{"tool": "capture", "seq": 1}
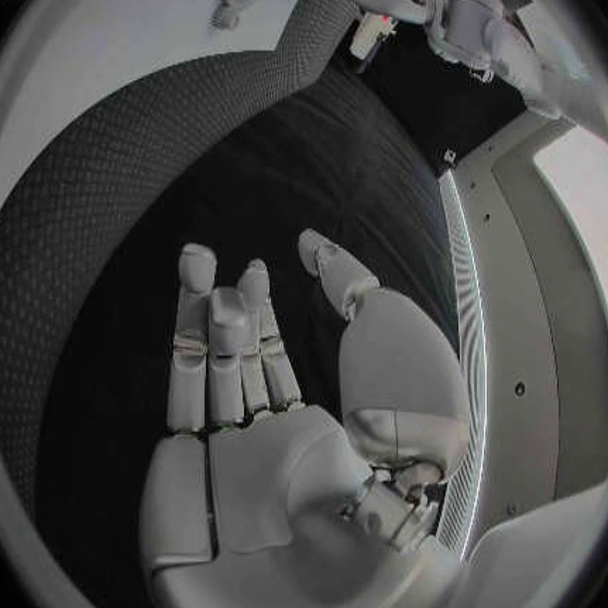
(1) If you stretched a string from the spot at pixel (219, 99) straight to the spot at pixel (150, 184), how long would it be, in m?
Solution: Around 0.128 meters, point to point.
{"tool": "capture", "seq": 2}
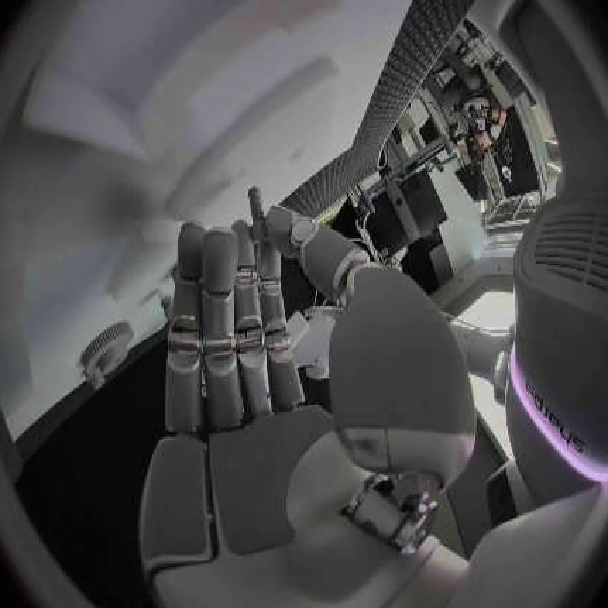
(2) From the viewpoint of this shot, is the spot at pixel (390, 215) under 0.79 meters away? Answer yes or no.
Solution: no
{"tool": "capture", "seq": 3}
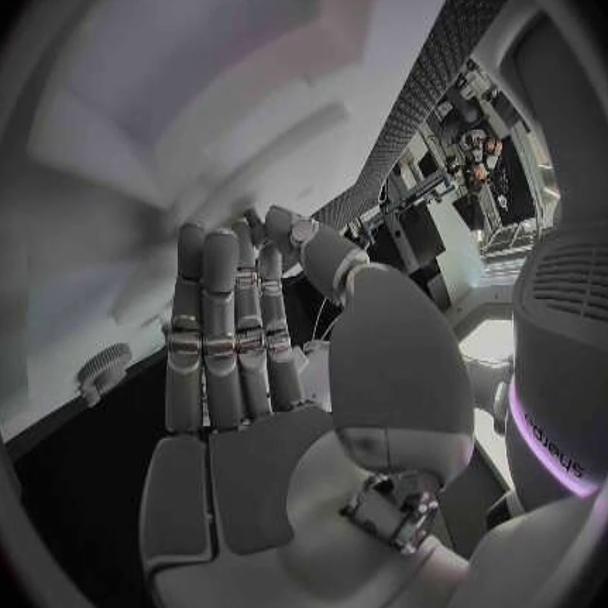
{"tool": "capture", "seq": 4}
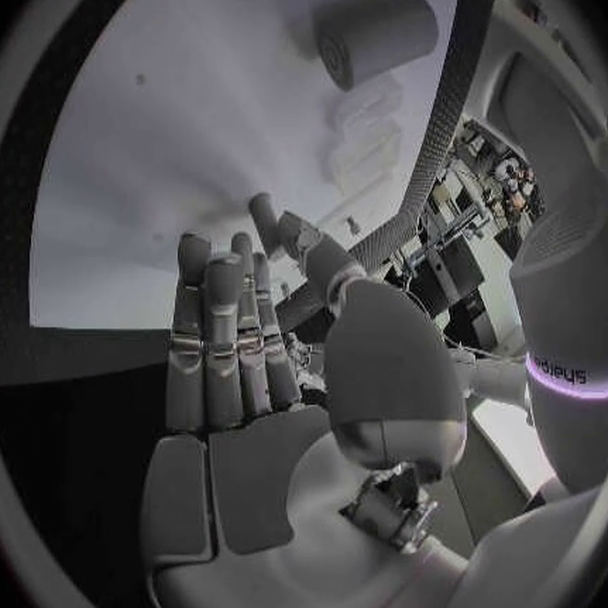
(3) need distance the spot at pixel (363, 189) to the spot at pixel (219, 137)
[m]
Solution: My estimate is 0.169 meters.
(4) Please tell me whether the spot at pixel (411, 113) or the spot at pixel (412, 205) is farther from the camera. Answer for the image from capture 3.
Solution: The spot at pixel (412, 205).
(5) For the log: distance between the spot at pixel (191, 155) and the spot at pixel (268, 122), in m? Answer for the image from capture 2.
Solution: Somewhere around 0.042 meters.
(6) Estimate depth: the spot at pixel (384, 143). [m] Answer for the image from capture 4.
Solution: The spot at pixel (384, 143) sits about 0.132 meters away.
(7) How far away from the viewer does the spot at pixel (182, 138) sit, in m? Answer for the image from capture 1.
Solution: Somewhere near 0.172 meters.
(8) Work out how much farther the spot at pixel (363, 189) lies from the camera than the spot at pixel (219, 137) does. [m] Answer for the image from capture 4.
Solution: 0.120 meters behind.
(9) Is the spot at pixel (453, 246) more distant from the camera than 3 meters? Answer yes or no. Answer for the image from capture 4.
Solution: no
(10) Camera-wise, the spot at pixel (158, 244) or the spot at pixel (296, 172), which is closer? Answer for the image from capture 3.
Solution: The spot at pixel (158, 244).
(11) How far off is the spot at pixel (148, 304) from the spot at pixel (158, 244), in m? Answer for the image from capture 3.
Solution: About 0.068 meters, straight-line.
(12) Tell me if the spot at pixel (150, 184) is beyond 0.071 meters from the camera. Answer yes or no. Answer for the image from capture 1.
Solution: yes
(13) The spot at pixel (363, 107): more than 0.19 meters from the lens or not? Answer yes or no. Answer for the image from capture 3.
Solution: no
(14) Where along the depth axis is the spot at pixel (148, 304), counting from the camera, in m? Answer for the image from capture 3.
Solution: About 0.119 meters.
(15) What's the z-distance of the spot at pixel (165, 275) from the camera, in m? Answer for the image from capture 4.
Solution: 0.138 meters.
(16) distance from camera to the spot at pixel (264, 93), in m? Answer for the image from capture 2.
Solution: Maybe 0.061 meters.
